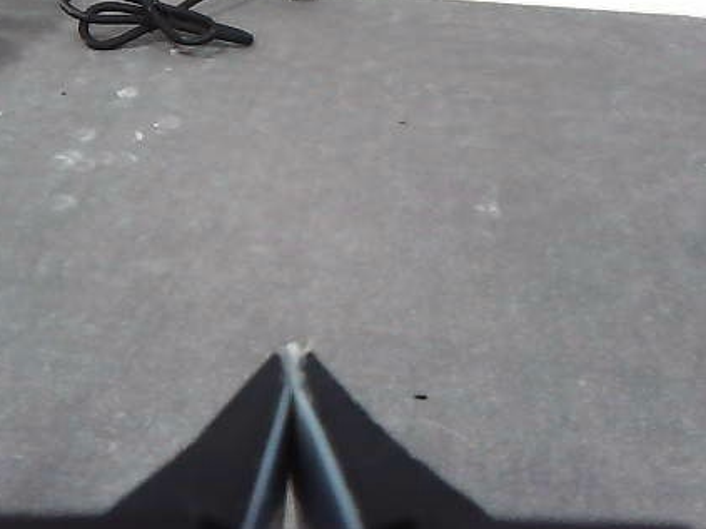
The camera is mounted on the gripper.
Operator: What's the camera's distance to the point at (229, 441)?
Robot: about 9.4 cm
Operator: What distance is there between the point at (49, 356) and the point at (72, 239)?
Robot: about 8.0 cm
Operator: Please compute the straight-line distance between the point at (221, 309) and the point at (429, 424).
Robot: about 10.1 cm
Operator: Along the viewing direction, how far away is the point at (261, 136)?
Robot: about 45.9 cm
Operator: distance camera the point at (72, 239)
Robot: about 35.2 cm
Operator: Where along the depth axis is the point at (49, 356), counting from the camera?
Robot: about 29.0 cm
Operator: From the camera, how far is the point at (591, 327)?
Robot: about 34.0 cm
